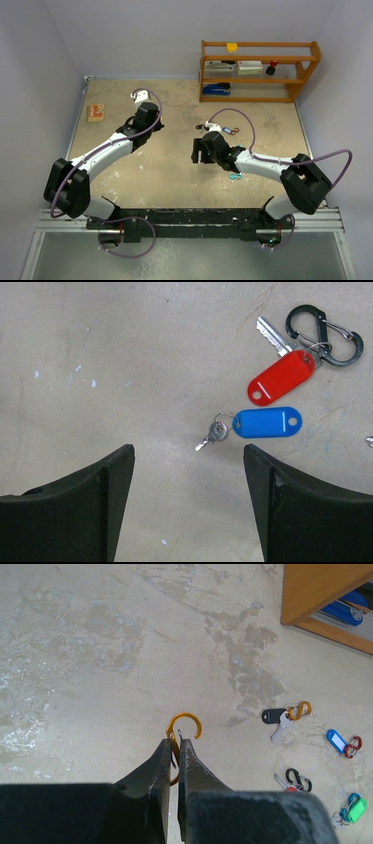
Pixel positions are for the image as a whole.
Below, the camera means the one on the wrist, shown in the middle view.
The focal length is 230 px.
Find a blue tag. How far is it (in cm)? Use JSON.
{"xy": [267, 422], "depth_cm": 16.8}
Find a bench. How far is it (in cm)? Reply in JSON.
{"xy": [117, 352], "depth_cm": 19.9}
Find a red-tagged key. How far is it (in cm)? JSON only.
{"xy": [272, 333], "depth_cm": 15.8}
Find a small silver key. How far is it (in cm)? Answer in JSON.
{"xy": [211, 437], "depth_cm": 18.5}
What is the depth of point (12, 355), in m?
0.238
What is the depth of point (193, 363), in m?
0.180
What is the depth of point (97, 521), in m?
0.091
